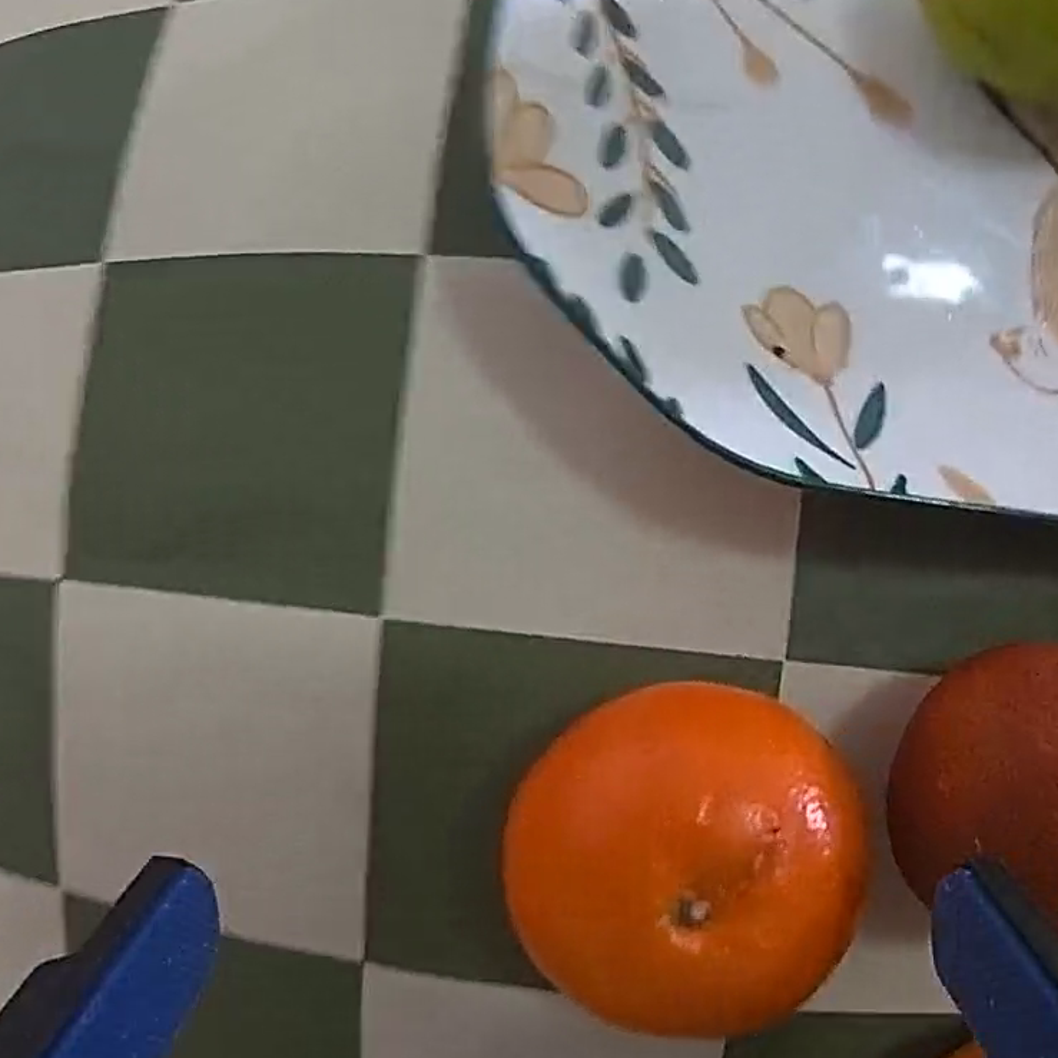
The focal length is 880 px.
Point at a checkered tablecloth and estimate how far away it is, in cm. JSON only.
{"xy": [219, 435], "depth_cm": 17.2}
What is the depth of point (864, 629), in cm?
16.5
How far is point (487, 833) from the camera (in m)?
0.171
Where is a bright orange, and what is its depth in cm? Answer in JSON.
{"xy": [689, 853], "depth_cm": 12.3}
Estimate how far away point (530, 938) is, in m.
0.134
